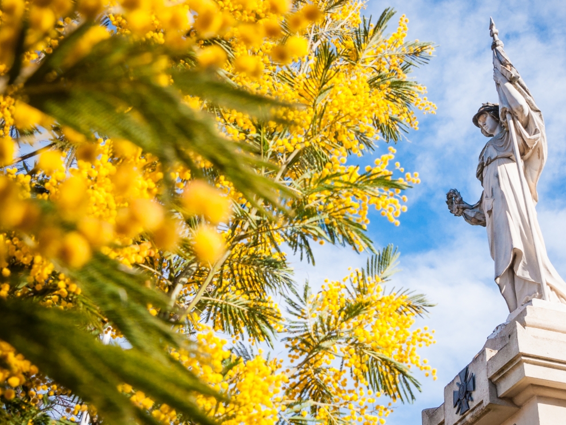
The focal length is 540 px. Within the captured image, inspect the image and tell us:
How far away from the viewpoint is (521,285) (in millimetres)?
5269

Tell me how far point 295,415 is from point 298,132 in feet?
6.33

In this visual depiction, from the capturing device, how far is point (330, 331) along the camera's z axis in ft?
13.1

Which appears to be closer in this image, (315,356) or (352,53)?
(315,356)

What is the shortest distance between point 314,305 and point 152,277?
58.0 inches

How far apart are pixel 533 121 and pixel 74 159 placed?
497cm

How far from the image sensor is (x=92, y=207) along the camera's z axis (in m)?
2.50

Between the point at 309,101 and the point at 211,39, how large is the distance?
95 centimetres

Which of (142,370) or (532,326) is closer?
(142,370)

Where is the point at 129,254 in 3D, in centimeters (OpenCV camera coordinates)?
(-76, 21, 284)

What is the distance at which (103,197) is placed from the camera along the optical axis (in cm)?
269

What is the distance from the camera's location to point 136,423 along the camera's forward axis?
0.97 metres

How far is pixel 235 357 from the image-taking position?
143 inches

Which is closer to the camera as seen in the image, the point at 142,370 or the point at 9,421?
the point at 142,370

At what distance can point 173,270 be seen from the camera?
13.5 ft

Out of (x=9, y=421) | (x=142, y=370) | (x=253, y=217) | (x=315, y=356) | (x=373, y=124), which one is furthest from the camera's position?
(x=373, y=124)

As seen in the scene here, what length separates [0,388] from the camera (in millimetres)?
1142

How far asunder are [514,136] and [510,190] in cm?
67

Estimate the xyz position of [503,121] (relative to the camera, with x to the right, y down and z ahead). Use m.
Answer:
(2.68, -1.12, 6.33)

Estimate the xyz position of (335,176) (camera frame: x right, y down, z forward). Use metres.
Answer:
(0.30, -0.20, 3.04)

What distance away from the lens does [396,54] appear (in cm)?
628

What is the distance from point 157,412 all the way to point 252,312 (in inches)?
52.7

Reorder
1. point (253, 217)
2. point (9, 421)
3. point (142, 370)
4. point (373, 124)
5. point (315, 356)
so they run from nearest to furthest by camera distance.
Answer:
point (142, 370) < point (9, 421) < point (253, 217) < point (315, 356) < point (373, 124)
